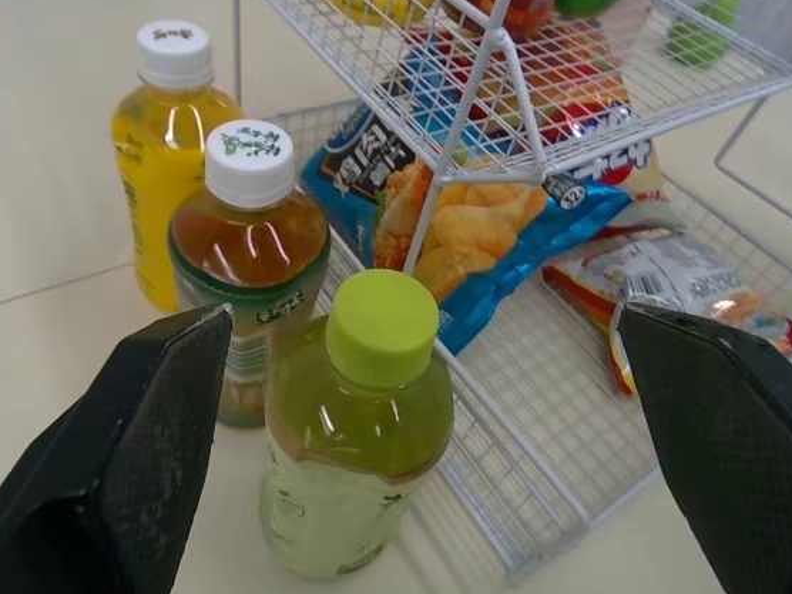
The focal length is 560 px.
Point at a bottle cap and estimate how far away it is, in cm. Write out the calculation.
Location: (383, 319)
Endpoints: (365, 387), (397, 273)
Apparent span = √((397 - 365)² + (387 - 273)²) = 118 px
Physical span ≈ 3.3 cm
Depth = focal length · physical span / apparent span = 560 · 3.3 / 118 = 15.7 cm
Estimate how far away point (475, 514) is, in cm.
26.9
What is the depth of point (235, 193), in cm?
19.0
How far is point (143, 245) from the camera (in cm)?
28.4
